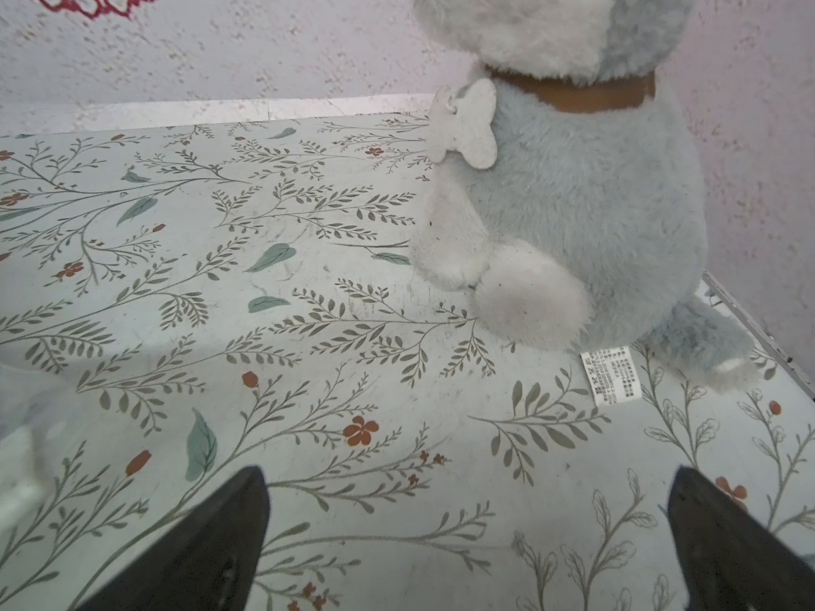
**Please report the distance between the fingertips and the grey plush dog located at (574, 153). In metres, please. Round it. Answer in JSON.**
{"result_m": 0.12}

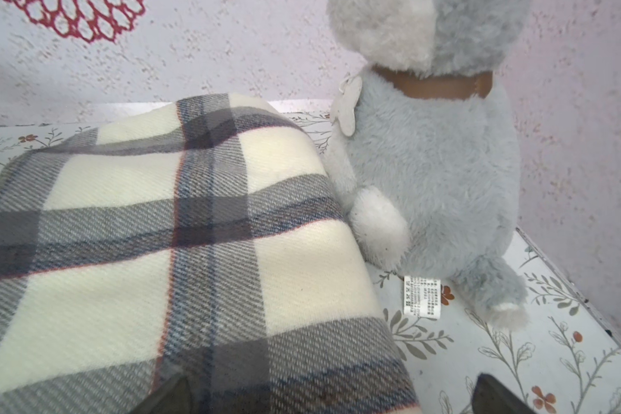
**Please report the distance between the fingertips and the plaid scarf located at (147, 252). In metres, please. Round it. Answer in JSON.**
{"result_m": 0.16}

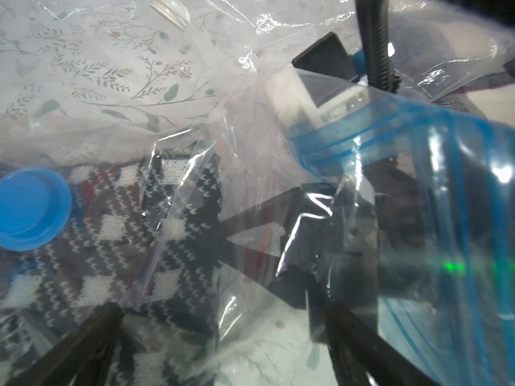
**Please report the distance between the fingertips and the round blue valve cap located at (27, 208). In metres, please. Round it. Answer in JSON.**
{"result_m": 0.13}

